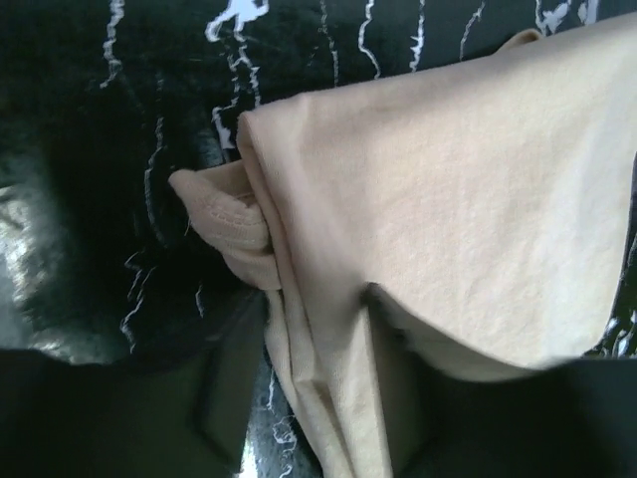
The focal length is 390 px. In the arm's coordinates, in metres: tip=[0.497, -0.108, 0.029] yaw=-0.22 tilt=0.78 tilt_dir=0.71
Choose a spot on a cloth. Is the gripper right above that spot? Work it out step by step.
Cloth: at (465, 186)
Spot straight below the gripper: (315, 292)
Gap right in the picture ~ 0.062 m
Gap up in the picture ~ 0.039 m
Picture right, in the arm's axes = (cos(yaw), sin(yaw)) = (cos(-0.22), sin(-0.22)) = (0.976, -0.218)
Picture up, in the arm's axes = (-sin(yaw), cos(yaw)) = (0.218, 0.976)
Move = gap right * picture right + gap up * picture up = 0.062 * (0.976, -0.218) + 0.039 * (0.218, 0.976) = (0.069, 0.025) m
Goal = tip + move = (0.497, -0.108) + (0.069, 0.025) = (0.566, -0.083) m
Distance to move = sqrt(0.069**2 + 0.025**2) = 0.073 m
Lined up (within 0.02 m)? 0.073 >= 0.02, so no
